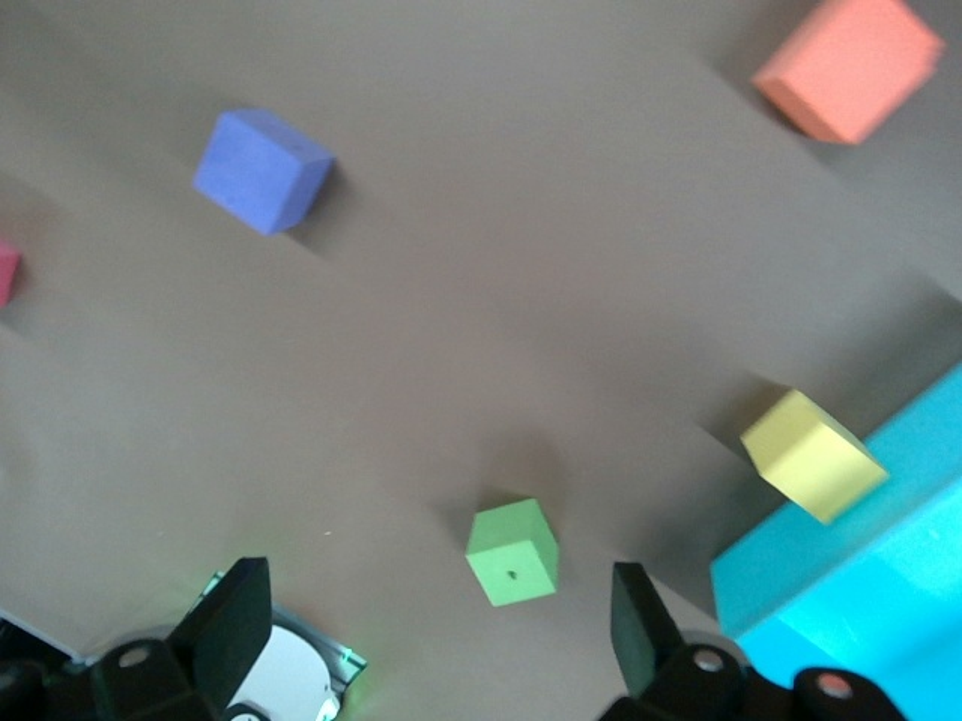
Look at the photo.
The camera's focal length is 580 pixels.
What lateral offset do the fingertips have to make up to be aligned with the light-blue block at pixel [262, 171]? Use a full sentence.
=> I need to move sideways to line up with the light-blue block at pixel [262, 171], and the move is 0.139 metres to the left.
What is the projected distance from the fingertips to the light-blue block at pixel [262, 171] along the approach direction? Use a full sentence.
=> The remaining forward travel before the fingers are even with the light-blue block at pixel [262, 171] is 0.253 metres.
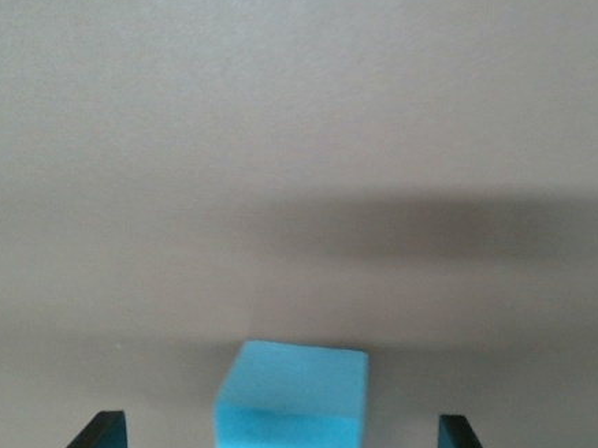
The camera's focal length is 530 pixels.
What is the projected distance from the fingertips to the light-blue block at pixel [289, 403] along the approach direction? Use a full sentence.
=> The remaining forward travel before the fingers are even with the light-blue block at pixel [289, 403] is 0.050 metres.
